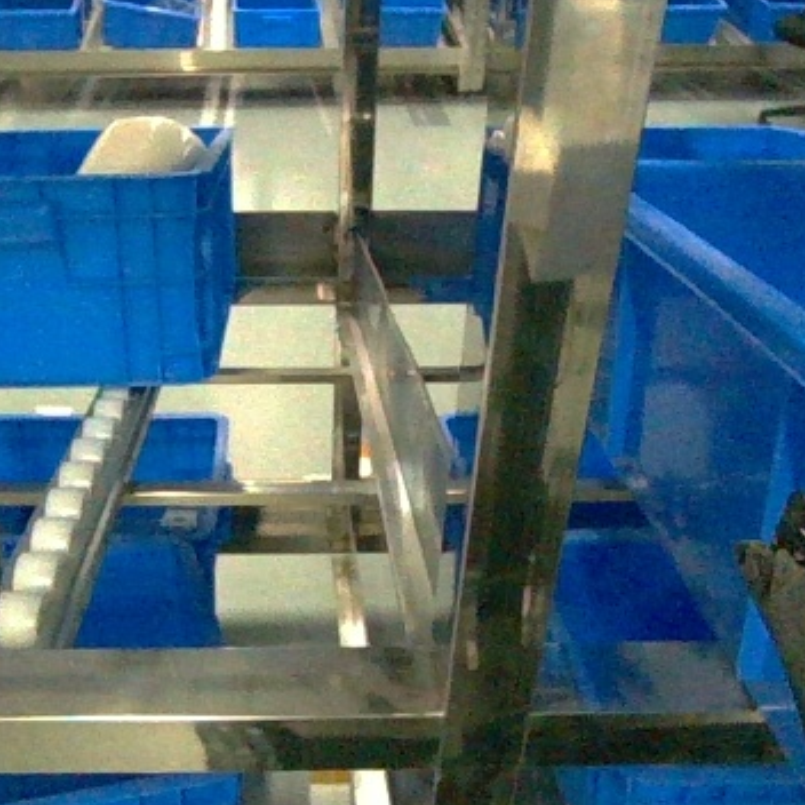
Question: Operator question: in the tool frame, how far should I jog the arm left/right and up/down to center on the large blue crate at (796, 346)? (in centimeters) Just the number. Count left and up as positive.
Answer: [-16.3, -9.8]

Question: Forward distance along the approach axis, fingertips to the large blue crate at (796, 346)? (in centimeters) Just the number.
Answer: 19.9

